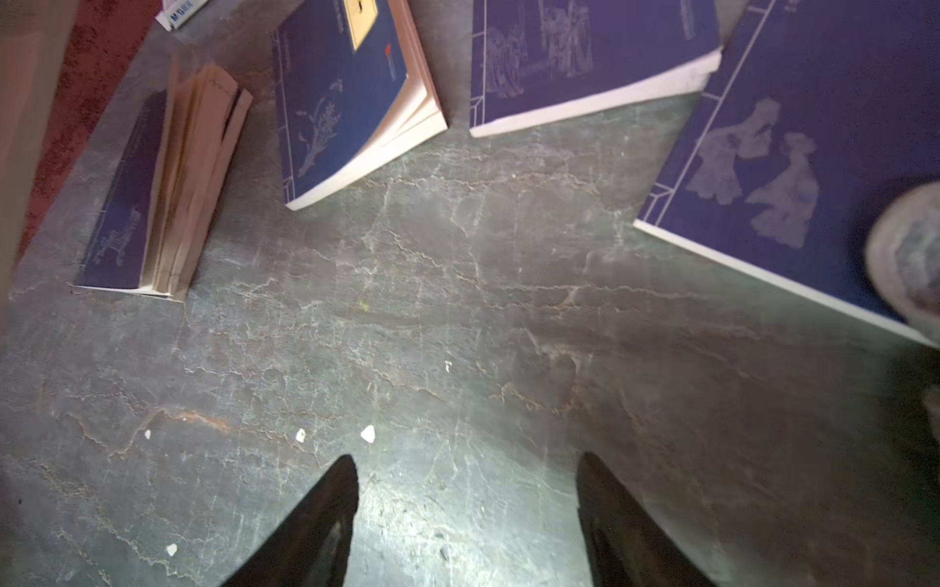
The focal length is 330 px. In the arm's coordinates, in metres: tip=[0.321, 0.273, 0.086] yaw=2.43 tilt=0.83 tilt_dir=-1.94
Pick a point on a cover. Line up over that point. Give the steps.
Cover: pixel (112, 265)
Going straight down, the gripper lands at: (518, 447)
Error right in the picture ≈ -0.332 m
Error up in the picture ≈ 0.120 m
Picture right, in the arm's axes = (cos(yaw), sin(yaw)) = (cos(2.43), sin(2.43)) = (-0.757, 0.653)
Picture up, in the arm's axes = (-sin(yaw), cos(yaw)) = (-0.653, -0.757)
Move = error right × picture right + error up × picture up = -0.332 × (-0.757, 0.653) + 0.120 × (-0.653, -0.757) = (0.173, -0.308) m
New position = tip + move = (0.321, 0.273) + (0.173, -0.308) = (0.494, -0.035) m
Distance to move = √(0.173² + (-0.308)²) = 0.353 m
Lined up before moving (within 0.02 m)? 0.353 ≥ 0.02, so no
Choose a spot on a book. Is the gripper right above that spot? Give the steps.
Book: pixel (566, 57)
Going straight down, the gripper lands at: (518, 447)
Error right in the picture ≈ 0.041 m
Error up in the picture ≈ 0.199 m
Picture right, in the arm's axes = (cos(yaw), sin(yaw)) = (cos(2.43), sin(2.43)) = (-0.757, 0.653)
Picture up, in the arm's axes = (-sin(yaw), cos(yaw)) = (-0.653, -0.757)
Move = error right × picture right + error up × picture up = 0.041 × (-0.757, 0.653) + 0.199 × (-0.653, -0.757) = (-0.161, -0.124) m
New position = tip + move = (0.321, 0.273) + (-0.161, -0.124) = (0.160, 0.149) m
Distance to move = √((-0.161)² + (-0.124)²) = 0.203 m
Lined up (within 0.02 m)? 0.203 ≥ 0.02, so no
